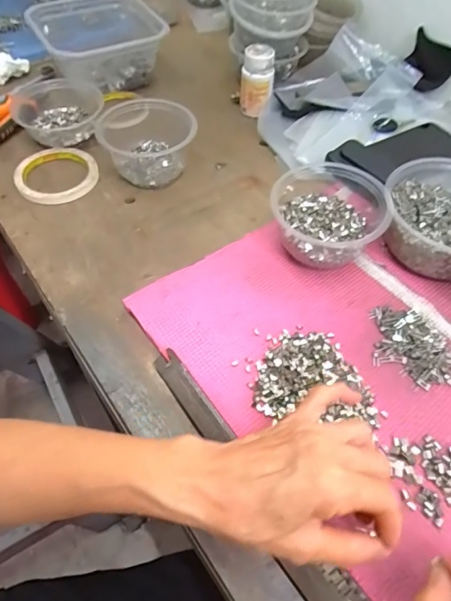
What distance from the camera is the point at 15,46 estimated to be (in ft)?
2.250

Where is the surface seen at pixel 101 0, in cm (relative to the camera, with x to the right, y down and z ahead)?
(-18.4, -44.6, 65.1)

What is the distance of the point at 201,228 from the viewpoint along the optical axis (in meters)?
0.493

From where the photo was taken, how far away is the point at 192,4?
2.765 ft

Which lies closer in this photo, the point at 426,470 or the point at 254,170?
the point at 426,470

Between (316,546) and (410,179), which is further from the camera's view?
(410,179)

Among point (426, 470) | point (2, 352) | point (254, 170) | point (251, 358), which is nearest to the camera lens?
point (426, 470)

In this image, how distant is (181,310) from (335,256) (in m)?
0.160

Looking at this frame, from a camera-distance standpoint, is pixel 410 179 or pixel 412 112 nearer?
pixel 410 179

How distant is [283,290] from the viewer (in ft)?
1.431

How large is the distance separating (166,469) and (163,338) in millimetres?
148

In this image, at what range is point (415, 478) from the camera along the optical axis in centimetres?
33.1

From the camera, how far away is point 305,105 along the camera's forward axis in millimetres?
611

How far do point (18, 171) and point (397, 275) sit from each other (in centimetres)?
45.1

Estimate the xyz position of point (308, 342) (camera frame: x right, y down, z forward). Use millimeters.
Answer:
(75, 38, 392)

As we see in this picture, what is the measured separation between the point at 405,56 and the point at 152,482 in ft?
2.233

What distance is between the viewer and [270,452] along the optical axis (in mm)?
264

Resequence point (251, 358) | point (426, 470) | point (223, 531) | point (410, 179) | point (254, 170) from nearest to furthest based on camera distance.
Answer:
point (223, 531), point (426, 470), point (251, 358), point (410, 179), point (254, 170)

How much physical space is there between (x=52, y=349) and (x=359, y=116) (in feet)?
2.875

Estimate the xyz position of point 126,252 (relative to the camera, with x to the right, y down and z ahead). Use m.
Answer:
(-0.107, -0.053, 0.476)

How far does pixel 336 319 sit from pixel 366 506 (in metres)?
0.197

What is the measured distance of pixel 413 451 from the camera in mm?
344

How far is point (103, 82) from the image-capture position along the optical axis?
630 millimetres
